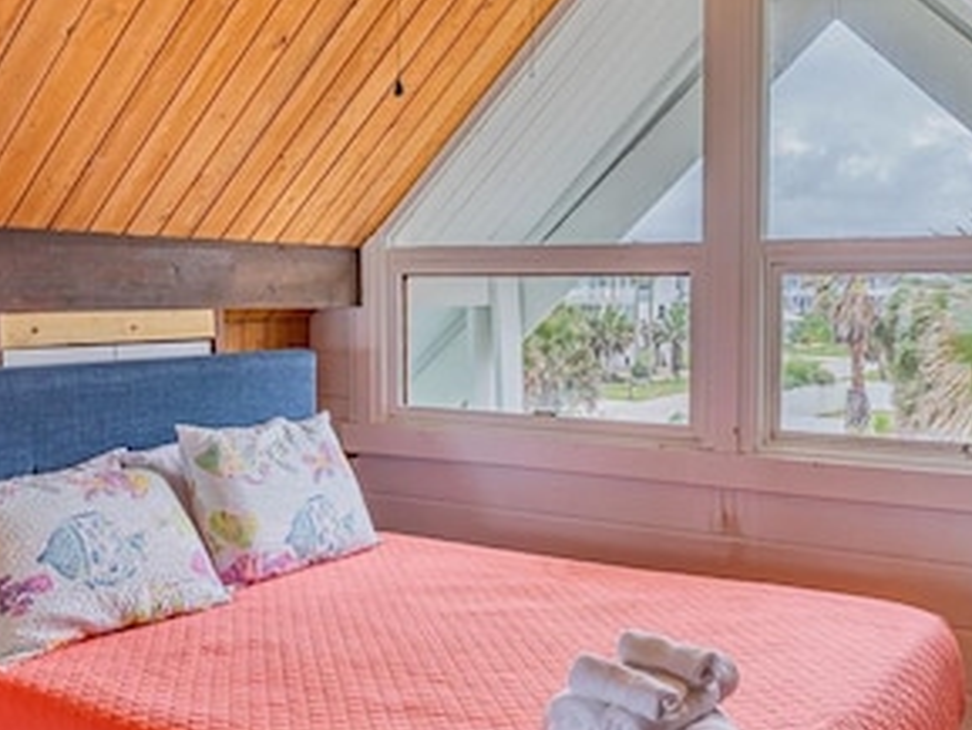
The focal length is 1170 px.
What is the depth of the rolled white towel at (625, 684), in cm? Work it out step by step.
Opposite edges: (569, 669), (682, 707)
Actual span: about 18.0 cm
Span in the image = sqrt((682 - 569)^2 + (707 - 669)^2) = 119 px
Depth = focal length * actual span / span in the image = 1170 * 18.0 / 119 = 177.0 cm
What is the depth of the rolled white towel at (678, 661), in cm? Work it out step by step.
Opposite edges: (616, 649), (738, 683)
Actual span: about 20.5 cm
Span in the image = sqrt((738 - 616)^2 + (683 - 649)^2) = 127 px
Depth = focal length * actual span / span in the image = 1170 * 20.5 / 127 = 188.9 cm
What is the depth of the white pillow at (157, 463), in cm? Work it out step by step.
Opposite edges: (124, 453), (193, 505)
Actual span: about 24.1 cm
Span in the image = sqrt((193 - 124)^2 + (505 - 453)^2) = 86 px
Depth = focal length * actual span / span in the image = 1170 * 24.1 / 86 = 327.9 cm
